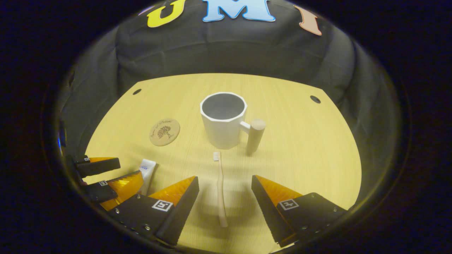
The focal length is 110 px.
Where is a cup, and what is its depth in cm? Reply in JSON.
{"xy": [223, 105], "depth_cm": 23.4}
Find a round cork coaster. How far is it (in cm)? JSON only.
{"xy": [165, 129], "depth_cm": 28.0}
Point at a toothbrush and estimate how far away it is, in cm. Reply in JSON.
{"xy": [221, 212], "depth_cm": 15.9}
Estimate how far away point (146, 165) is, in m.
0.19
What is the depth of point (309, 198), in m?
0.06
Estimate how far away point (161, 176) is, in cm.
20.3
